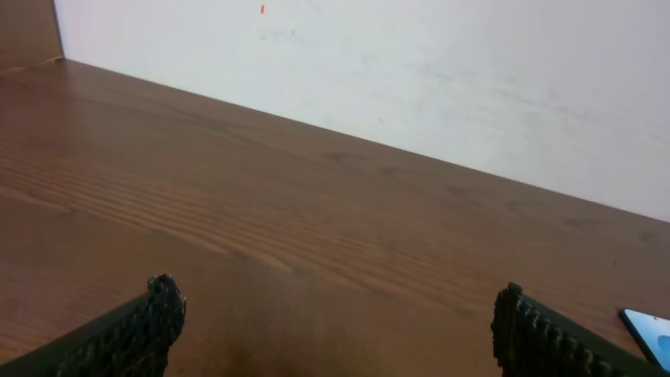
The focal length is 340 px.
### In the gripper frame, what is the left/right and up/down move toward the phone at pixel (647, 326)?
Right by 0.332 metres, down by 0.218 metres.

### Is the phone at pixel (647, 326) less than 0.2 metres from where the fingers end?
Nope.

